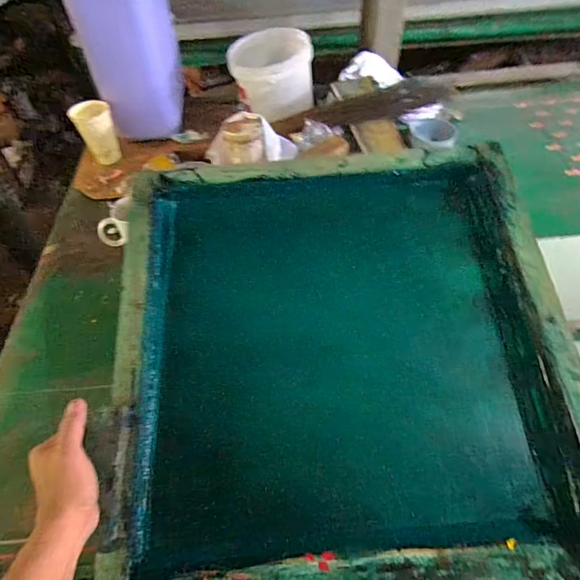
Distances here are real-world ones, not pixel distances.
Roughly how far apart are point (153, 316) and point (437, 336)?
446 millimetres

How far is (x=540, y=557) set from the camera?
17.94 inches

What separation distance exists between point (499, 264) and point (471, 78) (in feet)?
5.84

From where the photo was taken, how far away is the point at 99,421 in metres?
0.52

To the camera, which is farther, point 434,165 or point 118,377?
point 434,165

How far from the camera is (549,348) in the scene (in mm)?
556

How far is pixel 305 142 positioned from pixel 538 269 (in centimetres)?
59.7

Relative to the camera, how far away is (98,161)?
1.04 metres

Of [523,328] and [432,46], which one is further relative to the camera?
[432,46]

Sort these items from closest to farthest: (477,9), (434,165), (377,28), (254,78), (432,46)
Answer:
(434,165)
(254,78)
(377,28)
(477,9)
(432,46)

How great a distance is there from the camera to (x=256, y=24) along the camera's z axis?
6.309 ft

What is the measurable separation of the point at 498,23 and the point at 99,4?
1723mm

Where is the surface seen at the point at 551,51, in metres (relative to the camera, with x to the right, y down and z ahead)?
(1.143, -1.045, 1.797)

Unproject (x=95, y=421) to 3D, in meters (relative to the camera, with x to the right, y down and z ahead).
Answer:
(-0.248, 0.167, 0.524)

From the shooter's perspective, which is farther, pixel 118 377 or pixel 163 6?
pixel 163 6

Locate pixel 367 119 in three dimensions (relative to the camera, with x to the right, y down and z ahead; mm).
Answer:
(193, -427, 1029)

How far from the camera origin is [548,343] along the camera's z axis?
558mm

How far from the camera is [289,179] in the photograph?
0.70 m

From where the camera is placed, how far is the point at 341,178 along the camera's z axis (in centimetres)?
70.6

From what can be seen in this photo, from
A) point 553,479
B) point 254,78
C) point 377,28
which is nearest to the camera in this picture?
point 553,479

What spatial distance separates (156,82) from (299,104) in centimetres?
36.3

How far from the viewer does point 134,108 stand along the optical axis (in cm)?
104.2

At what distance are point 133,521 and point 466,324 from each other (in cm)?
53.5
